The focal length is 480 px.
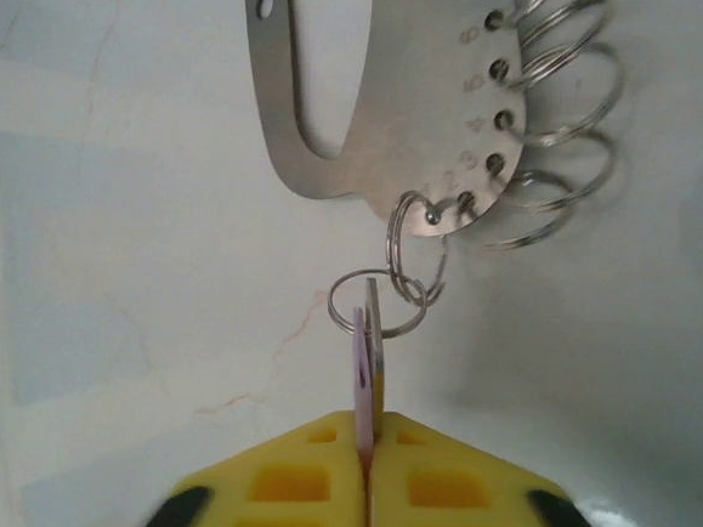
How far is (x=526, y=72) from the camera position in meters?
0.095

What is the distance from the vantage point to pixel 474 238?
0.105m

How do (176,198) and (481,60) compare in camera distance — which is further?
(176,198)

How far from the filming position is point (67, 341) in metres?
0.256

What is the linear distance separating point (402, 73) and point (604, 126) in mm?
48

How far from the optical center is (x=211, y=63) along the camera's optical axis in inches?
6.30

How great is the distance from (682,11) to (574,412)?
0.245ft

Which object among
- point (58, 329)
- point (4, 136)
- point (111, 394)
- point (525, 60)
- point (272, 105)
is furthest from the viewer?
point (4, 136)

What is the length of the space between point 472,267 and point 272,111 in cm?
7.7

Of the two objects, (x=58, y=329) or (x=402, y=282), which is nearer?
(x=402, y=282)

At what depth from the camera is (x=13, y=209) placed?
11.74 inches

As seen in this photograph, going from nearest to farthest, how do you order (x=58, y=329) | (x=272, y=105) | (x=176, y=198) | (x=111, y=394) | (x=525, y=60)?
(x=525, y=60), (x=272, y=105), (x=176, y=198), (x=111, y=394), (x=58, y=329)

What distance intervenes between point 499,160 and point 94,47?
20.0 centimetres

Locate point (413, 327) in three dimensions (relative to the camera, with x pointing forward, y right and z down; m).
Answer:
(0.114, 0.015, 0.015)

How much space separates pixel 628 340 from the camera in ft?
0.283

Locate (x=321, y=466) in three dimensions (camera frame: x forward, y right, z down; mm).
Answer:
(71, -4, 30)

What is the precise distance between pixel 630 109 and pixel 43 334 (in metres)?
0.309

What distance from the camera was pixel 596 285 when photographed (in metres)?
0.089

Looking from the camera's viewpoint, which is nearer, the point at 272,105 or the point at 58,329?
the point at 272,105

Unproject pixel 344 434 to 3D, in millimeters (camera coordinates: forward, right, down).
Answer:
(81, -1, 29)

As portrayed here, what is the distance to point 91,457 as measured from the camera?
24.6 centimetres

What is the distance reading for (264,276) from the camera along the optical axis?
15.0 cm

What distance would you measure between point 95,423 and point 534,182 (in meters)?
0.239
